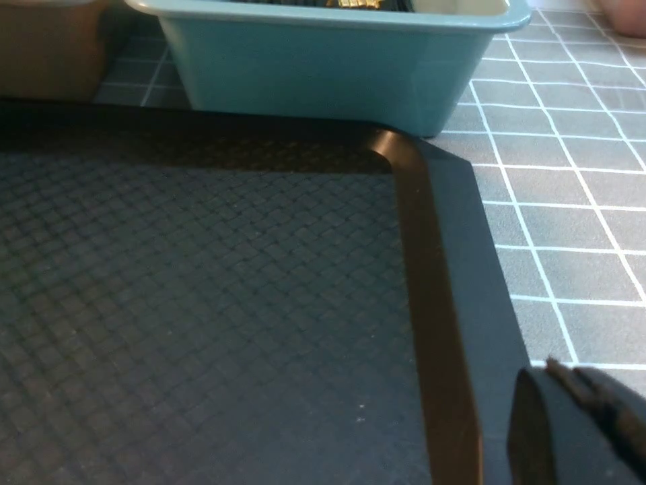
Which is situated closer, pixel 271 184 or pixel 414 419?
pixel 414 419

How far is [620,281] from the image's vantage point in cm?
32.5

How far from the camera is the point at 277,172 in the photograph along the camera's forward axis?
1.227 ft

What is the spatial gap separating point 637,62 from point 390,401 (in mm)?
437

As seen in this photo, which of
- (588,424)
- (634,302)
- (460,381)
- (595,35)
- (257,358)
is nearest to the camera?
(588,424)

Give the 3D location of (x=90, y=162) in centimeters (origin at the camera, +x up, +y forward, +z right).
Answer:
(4.8, 37.0, -13.9)

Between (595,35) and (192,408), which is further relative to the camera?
(595,35)

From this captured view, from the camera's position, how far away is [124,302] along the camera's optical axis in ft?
0.948

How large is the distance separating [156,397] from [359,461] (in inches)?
3.39

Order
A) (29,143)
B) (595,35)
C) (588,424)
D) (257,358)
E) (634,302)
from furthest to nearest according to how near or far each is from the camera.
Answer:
(595,35)
(29,143)
(634,302)
(257,358)
(588,424)

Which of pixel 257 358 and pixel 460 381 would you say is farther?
pixel 257 358

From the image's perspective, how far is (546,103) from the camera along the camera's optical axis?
0.471 metres

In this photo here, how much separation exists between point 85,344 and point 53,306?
0.030 meters

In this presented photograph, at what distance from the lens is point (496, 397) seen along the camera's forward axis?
21.7 cm

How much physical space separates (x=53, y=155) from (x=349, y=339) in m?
0.220

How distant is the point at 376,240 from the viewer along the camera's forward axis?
332 millimetres

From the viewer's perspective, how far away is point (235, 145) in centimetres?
39.2

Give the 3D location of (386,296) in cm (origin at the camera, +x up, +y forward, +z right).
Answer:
(-2.7, 30.0, 3.1)

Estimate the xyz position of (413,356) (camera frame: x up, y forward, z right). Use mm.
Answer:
(-51, 273, 41)

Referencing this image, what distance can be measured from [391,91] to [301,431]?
229 millimetres

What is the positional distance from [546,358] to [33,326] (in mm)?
234

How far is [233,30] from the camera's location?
1.126ft

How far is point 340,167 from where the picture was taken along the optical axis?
0.382 m
